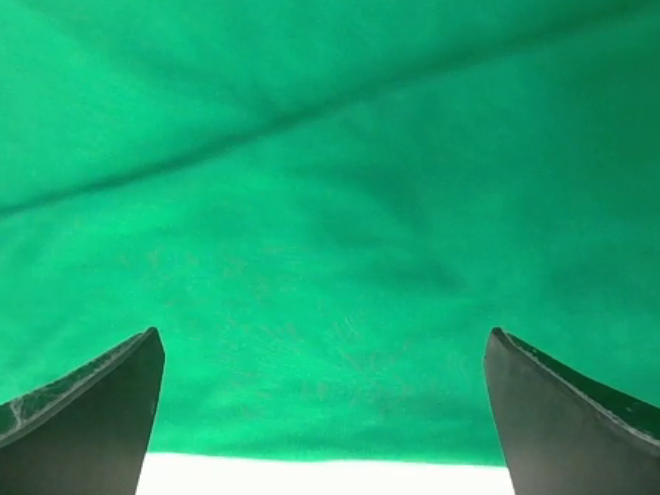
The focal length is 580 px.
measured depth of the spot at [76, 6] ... 19.2 centimeters
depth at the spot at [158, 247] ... 21.7 centimeters
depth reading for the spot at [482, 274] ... 17.3 centimeters
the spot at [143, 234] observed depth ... 21.7 centimeters
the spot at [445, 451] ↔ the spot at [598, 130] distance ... 12.1 centimeters
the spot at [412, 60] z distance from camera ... 15.7 centimeters
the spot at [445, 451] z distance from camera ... 20.5 centimeters
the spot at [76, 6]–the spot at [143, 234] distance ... 8.0 centimeters
